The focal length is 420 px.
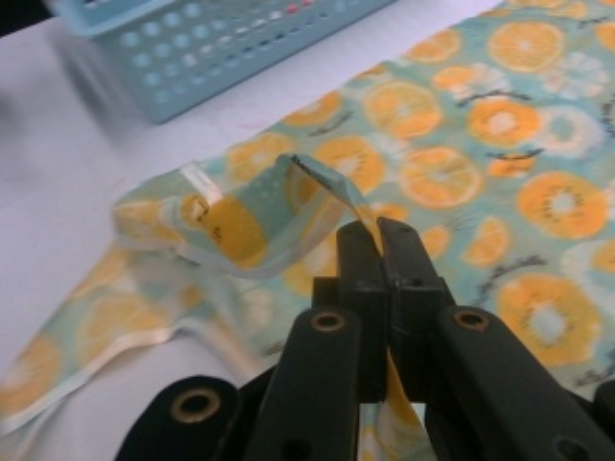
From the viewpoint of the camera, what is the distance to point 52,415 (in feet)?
0.706

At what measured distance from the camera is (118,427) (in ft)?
0.667

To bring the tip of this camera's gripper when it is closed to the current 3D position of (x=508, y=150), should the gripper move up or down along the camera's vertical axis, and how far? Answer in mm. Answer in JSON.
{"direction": "up", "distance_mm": 56}

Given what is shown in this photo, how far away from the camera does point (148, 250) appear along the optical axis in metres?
0.253

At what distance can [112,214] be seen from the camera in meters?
0.284

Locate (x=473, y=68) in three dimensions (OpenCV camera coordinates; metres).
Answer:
(0.122, -0.119, 0.297)

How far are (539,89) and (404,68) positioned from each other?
9.6cm

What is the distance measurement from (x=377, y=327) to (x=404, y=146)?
20.8 cm

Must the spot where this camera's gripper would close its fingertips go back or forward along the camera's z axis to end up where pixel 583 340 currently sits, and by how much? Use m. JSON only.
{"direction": "forward", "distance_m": 0.071}

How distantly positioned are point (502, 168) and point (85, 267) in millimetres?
262

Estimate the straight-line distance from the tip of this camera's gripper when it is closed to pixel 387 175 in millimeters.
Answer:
156

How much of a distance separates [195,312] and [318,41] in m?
0.252

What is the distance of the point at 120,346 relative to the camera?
22.4cm

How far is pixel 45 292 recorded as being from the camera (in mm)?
259

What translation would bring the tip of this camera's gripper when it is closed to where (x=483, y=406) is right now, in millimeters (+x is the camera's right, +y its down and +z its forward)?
(6, 17, -59)

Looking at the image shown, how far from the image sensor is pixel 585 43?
0.282 meters

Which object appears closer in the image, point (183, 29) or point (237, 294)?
point (237, 294)

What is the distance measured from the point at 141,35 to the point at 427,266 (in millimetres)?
263

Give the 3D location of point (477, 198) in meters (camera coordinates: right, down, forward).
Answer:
(0.100, -0.019, 0.238)

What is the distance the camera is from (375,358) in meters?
0.081

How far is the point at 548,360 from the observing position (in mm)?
181

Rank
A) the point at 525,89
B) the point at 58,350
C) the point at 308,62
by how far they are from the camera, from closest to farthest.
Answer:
1. the point at 58,350
2. the point at 525,89
3. the point at 308,62

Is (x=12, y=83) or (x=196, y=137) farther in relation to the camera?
(x=12, y=83)

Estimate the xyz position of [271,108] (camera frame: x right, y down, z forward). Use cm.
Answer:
(-2.6, -9.2, 31.9)

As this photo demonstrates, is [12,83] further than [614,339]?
Yes

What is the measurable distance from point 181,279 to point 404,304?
0.600ft

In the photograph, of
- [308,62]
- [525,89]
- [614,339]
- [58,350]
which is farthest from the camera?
[308,62]
